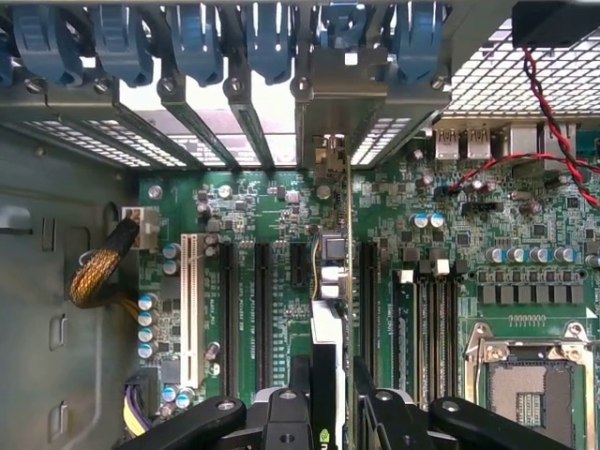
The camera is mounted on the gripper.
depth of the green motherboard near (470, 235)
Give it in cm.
22.0 cm, roughly.
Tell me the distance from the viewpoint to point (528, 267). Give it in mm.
219 mm from the camera.
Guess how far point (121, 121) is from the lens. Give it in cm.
Estimated at 12.7 cm.
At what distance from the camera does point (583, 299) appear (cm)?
It's 21.8 cm away.
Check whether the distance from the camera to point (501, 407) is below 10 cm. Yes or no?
No.
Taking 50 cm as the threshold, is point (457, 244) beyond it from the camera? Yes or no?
No.
